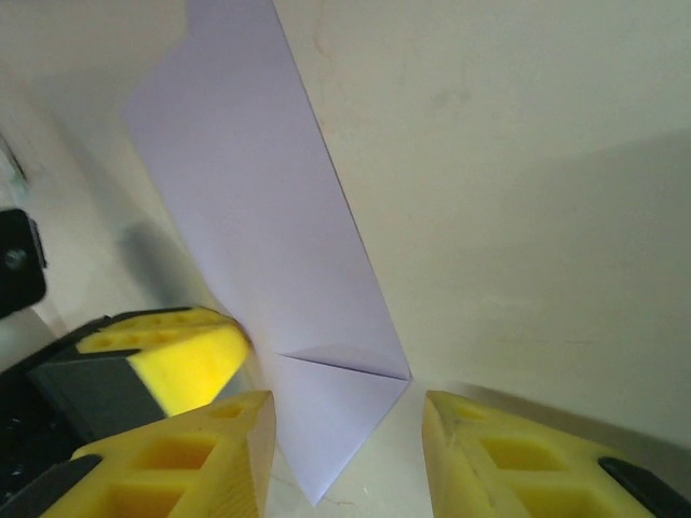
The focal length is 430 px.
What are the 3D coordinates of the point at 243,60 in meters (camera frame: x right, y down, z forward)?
(-0.024, -0.048, 0.103)

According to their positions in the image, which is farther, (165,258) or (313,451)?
(165,258)

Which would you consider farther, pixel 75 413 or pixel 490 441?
pixel 75 413

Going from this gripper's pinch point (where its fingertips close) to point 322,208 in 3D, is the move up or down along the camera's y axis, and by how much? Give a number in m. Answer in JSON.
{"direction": "up", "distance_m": 0.046}

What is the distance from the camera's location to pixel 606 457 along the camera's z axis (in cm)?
6.4

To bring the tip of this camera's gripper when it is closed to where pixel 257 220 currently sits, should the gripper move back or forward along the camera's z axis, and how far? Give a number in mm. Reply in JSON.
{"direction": "forward", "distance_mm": 36}

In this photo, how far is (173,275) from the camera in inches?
8.06

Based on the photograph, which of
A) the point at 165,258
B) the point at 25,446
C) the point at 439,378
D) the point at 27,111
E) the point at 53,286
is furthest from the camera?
the point at 53,286

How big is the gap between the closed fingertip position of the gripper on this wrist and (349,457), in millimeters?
76

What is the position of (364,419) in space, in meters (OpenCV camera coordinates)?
(0.007, 0.052, 0.139)

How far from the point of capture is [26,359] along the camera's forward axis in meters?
0.165

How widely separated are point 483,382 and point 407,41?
7.2cm

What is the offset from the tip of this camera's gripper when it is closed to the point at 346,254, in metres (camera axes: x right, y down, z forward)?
(-0.001, -0.035, 0.014)

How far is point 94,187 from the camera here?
0.231 m

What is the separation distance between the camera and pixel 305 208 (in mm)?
112

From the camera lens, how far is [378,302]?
0.354 feet

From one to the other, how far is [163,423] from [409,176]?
0.065 m

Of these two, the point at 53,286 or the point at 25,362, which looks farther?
the point at 53,286

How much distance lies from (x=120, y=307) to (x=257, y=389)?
0.590ft

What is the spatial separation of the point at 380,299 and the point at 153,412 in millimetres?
100

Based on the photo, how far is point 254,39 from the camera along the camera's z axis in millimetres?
97

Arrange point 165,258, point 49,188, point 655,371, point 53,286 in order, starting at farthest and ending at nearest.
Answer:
point 53,286 > point 49,188 > point 165,258 > point 655,371

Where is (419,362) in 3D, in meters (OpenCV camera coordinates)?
(0.019, 0.026, 0.107)

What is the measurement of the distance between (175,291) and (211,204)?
0.085 metres

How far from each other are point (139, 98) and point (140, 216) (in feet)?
0.221

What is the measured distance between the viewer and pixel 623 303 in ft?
0.218

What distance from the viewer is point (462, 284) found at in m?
0.087
